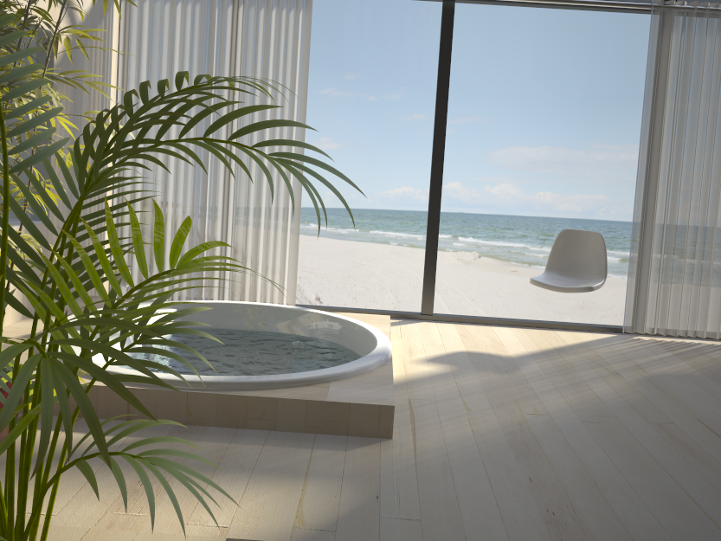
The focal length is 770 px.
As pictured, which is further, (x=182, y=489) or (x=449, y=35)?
(x=449, y=35)

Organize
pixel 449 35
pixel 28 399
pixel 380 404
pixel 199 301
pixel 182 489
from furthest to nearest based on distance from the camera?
pixel 449 35 > pixel 199 301 > pixel 380 404 > pixel 182 489 > pixel 28 399

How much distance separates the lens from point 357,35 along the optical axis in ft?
48.0

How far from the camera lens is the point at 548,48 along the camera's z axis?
47.4 feet

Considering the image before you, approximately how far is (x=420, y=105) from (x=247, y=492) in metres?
13.2

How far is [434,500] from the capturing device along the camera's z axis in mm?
2358

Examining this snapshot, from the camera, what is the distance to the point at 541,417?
3195mm

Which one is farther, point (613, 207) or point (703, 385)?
point (613, 207)

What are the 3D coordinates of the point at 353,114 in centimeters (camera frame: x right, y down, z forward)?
(-14, -305, 1484)

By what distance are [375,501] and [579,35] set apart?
13693mm

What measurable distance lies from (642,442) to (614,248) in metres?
12.3

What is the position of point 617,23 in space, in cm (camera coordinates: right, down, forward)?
(485, -465, 1413)

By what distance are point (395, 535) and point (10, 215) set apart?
2555 mm

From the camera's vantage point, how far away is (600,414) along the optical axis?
3.29m

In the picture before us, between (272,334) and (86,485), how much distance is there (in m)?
2.00

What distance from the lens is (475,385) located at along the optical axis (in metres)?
3.60

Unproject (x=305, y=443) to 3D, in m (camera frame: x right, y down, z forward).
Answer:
(-0.19, 0.61, 2.75)

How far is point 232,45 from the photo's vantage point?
4721mm

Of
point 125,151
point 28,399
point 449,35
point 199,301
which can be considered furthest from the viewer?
point 449,35

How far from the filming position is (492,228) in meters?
15.1

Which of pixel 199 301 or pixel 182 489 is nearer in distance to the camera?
pixel 182 489

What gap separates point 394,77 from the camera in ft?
48.5

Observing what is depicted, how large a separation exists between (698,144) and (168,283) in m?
4.31
